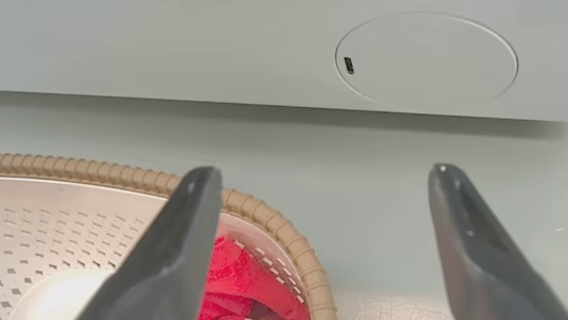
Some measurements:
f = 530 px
- How far is the point at [215, 13] from where the picture was taken (m)? Round it.
= 0.32
- Does the point at [405, 192] or the point at [143, 119] sit farther from the camera?
= point at [143, 119]
- How far back from the lens is the point at [273, 262] (m)? Round it.
= 0.29
- I'd like the distance from the camera to the point at [13, 33]. Answer in m. Round it.
= 0.40
- Measure the point at [273, 262] to the point at [13, 33], straight line. Answer in m. Round it.
= 0.26
